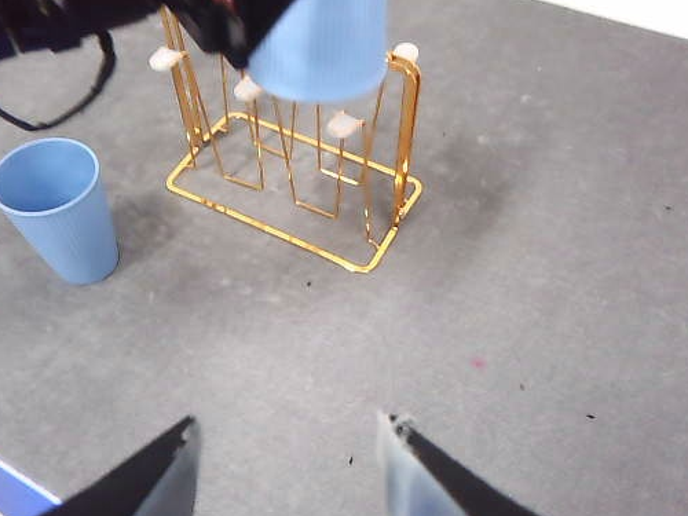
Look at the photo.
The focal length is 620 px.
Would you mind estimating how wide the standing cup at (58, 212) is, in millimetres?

~80 mm

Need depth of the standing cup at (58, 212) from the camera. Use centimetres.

~45.7 cm

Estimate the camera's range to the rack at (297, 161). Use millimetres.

~625 mm

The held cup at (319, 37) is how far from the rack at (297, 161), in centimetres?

~32.9 cm

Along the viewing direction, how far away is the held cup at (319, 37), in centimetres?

~29.7 cm

